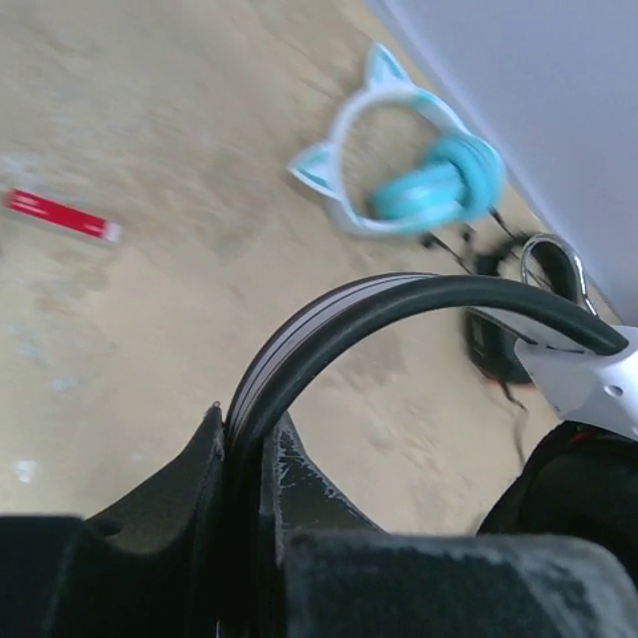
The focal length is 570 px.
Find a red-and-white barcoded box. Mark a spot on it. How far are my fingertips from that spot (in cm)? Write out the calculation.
Where the fingertips would meet: pixel (256, 421), depth ≈ 14.8 cm
Red-and-white barcoded box: pixel (25, 202), depth ≈ 38.2 cm
Forward = object depth − fingertip depth = 38.2 − 14.8 = 23.4 cm
Right of the fingertips ≈ -16.7 cm
Down from the fingertips ≈ -10.7 cm
Distance = √(forward² + right² + down²) = √(23.4² + (-16.7)² + (-10.7)²) = 30.7 cm
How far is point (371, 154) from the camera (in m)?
0.57
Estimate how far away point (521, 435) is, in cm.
73.0
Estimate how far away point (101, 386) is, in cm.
45.5
